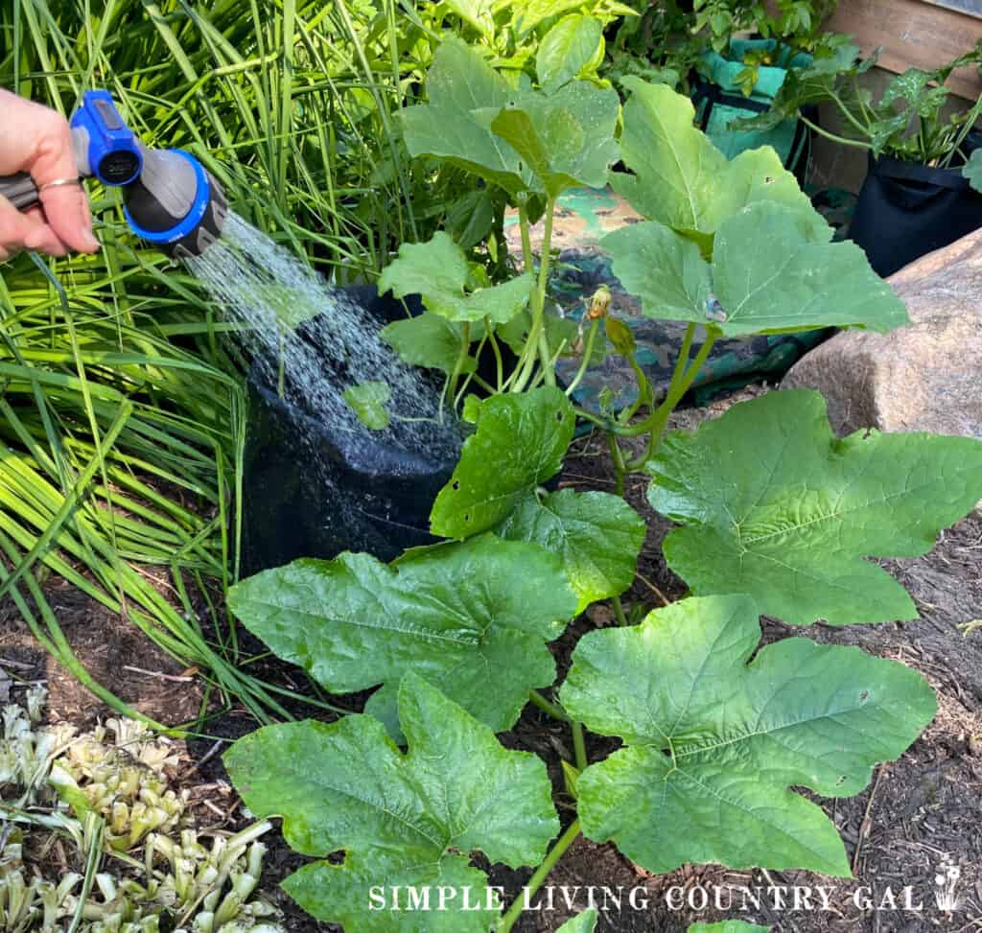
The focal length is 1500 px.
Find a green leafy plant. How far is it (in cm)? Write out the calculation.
Pixel: (521, 174)
Endpoints: (455, 404), (544, 56)
Size in pixels = sqrt((544 - 455)^2 + (404 - 56)^2) = 359 px
Physical size ≈ 34.0 cm
Distance from the camera = focal length * physical size / size in pixels = 1500 * 34.0 / 359 = 142.1 cm
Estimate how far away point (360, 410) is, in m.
1.479
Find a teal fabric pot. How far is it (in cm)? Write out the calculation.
Pixel: (737, 105)
Endpoints: (716, 52), (803, 181)
Size in pixels = sqrt((803 - 716)^2 + (181 - 52)^2) = 156 px
Physical size ≈ 29.5 cm
Distance from the camera = focal length * physical size / size in pixels = 1500 * 29.5 / 156 = 283.7 cm
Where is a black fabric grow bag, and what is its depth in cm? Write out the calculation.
Pixel: (331, 479)
Endpoints: (256, 571), (411, 309)
Size in pixels = sqrt((411 - 256)^2 + (571 - 309)^2) = 304 px
Physical size ≈ 29.4 cm
Distance from the camera = focal length * physical size / size in pixels = 1500 * 29.4 / 304 = 145.1 cm
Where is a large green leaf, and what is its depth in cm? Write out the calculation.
Pixel: (731, 736)
Endpoints: (574, 716), (928, 722)
Size in pixels = sqrt((928 - 574)^2 + (722 - 716)^2) = 354 px
Physical size ≈ 28.6 cm
Distance from the camera = focal length * physical size / size in pixels = 1500 * 28.6 / 354 = 121.2 cm
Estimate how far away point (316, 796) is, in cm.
117.6
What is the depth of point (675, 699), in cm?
123.5
